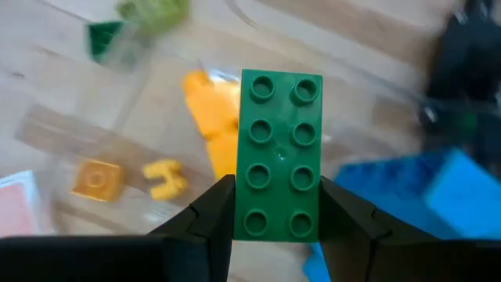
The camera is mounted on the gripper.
Based on the image, is the green eight-stud brick at (279,155) less than 0.06m across? Yes or no?

yes

Toward the green eight-stud brick at (279,155): does the yellow brick at (213,117) go closer to the camera or farther from the camera?

closer

